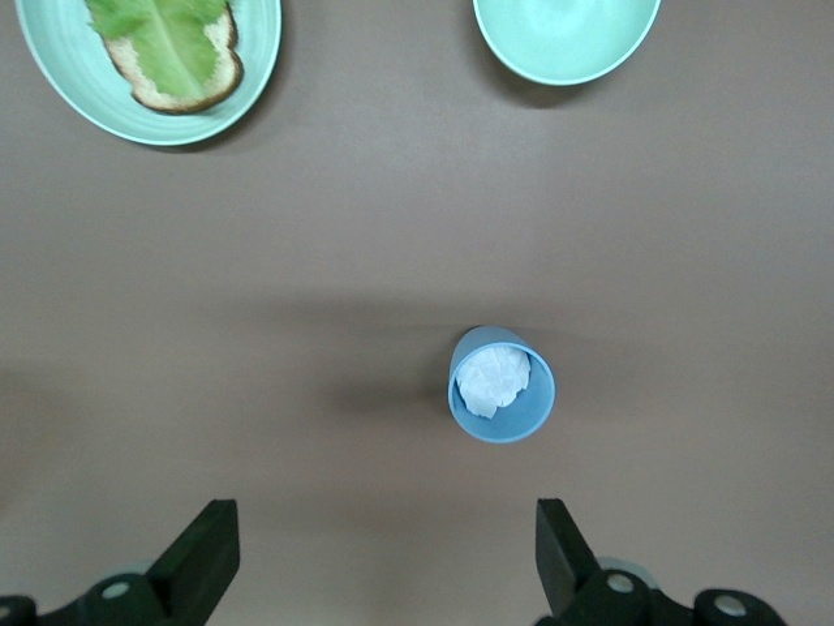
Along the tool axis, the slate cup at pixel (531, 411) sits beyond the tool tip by 23.3 centimetres.
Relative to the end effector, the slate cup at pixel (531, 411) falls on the right.
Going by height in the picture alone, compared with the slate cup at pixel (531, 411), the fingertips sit lower.
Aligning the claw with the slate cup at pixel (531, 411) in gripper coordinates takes 9.7 centimetres to the right and 3.2 centimetres down.
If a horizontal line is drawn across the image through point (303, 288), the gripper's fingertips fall below it.
